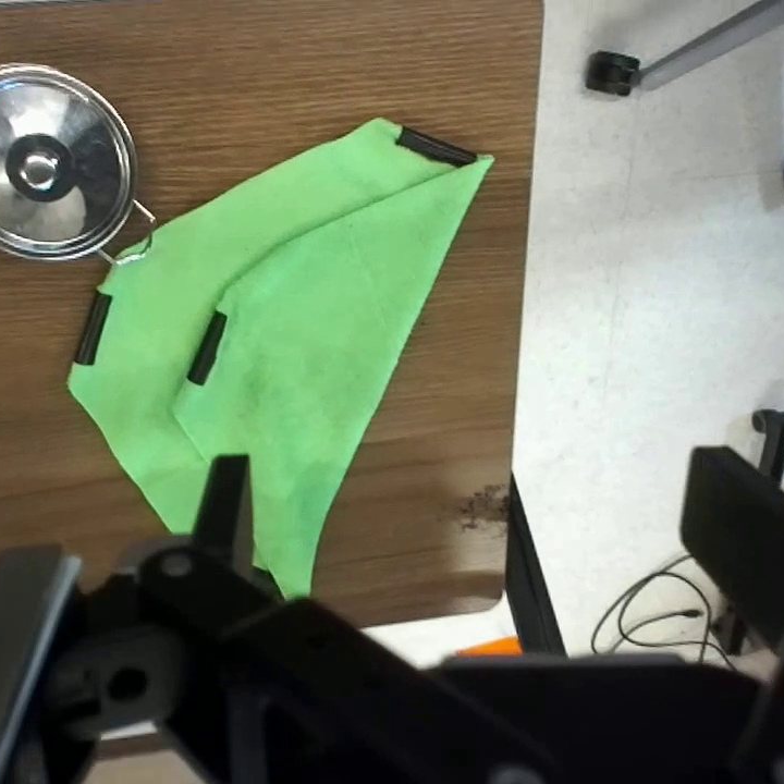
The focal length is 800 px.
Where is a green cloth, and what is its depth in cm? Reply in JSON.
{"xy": [315, 348], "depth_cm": 50.5}
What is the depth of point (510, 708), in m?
0.09
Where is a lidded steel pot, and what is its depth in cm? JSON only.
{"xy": [37, 163], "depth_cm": 41.8}
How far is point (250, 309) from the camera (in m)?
0.49
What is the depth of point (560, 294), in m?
1.18
